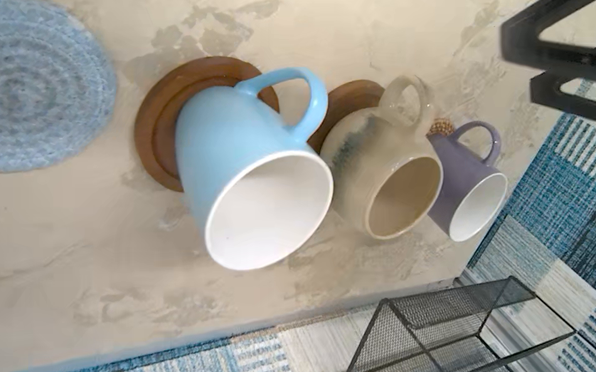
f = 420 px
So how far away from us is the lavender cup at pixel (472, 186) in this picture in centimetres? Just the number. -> 42.1
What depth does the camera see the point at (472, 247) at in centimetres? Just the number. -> 76.3
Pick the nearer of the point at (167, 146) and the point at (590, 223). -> point at (167, 146)
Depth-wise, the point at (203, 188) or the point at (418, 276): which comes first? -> point at (203, 188)
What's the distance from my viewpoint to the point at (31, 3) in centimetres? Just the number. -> 23.4
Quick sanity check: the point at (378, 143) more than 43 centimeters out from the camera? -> no
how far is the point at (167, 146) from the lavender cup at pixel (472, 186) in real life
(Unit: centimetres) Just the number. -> 29.2
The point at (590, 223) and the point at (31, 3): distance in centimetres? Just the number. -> 79.1
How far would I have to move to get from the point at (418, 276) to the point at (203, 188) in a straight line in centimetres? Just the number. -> 54.2
